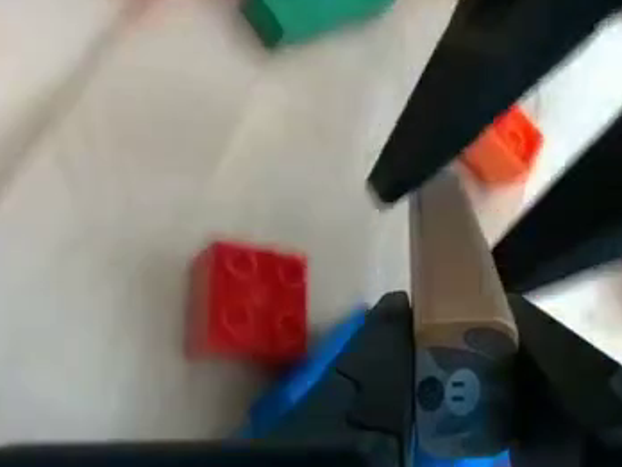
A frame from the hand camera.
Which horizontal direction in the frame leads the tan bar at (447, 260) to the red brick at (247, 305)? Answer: left
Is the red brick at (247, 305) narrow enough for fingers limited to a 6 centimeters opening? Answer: yes
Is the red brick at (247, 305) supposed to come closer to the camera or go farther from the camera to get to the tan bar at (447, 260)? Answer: closer
